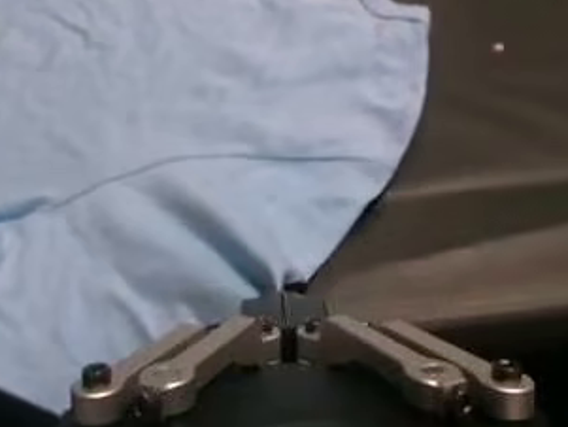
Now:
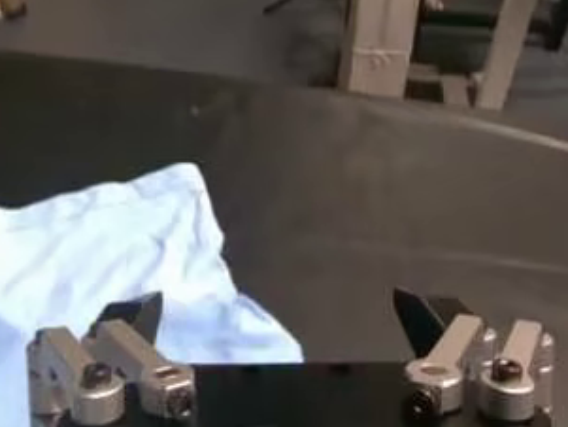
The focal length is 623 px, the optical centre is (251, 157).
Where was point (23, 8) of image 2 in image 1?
out of view
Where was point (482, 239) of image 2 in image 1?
out of view
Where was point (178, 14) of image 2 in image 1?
out of view
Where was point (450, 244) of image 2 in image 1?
out of view
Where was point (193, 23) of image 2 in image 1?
out of view
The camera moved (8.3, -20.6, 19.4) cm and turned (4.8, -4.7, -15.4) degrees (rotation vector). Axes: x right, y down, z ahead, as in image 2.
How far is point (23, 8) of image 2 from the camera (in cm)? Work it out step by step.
Match in image 1: out of view, so can't triangulate
Estimated depth: about 231.0 cm
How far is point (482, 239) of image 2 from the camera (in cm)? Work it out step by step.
Match in image 1: out of view, so can't triangulate
Estimated depth: about 36.7 cm
